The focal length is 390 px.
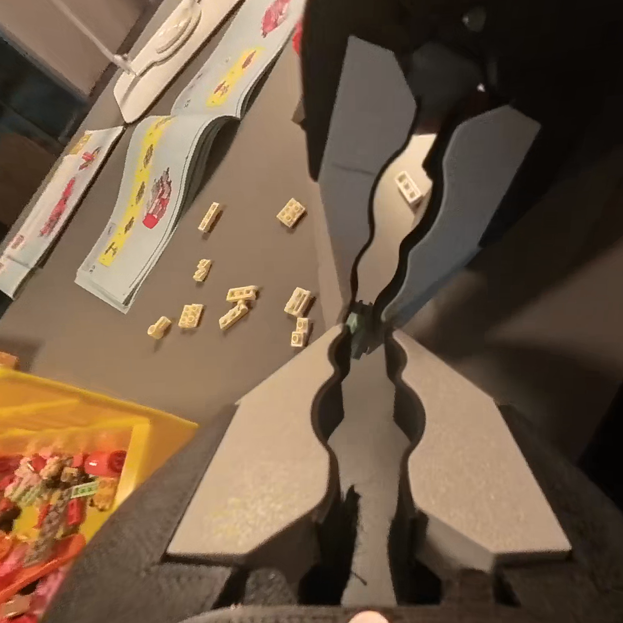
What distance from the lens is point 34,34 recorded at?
3.53m

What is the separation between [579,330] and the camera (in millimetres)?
136

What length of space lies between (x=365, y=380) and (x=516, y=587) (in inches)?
5.34

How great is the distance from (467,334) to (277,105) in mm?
272

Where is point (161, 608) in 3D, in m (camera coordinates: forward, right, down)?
(0.055, -0.021, 0.043)

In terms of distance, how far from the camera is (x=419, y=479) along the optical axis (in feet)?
0.23

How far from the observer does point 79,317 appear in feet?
1.32

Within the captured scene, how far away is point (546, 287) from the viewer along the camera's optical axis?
152 mm

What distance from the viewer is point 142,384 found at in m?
0.29

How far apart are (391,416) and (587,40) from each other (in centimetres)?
14.2

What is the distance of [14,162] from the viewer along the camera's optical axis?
2.59 meters

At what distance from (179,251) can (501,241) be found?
25.5 centimetres

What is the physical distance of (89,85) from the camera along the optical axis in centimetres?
378.0

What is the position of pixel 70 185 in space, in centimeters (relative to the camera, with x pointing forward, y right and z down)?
(56.5, -28.2, -14.3)

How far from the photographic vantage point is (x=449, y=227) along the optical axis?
0.452 ft

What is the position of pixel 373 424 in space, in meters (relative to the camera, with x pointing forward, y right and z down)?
(0.171, 0.030, 0.053)
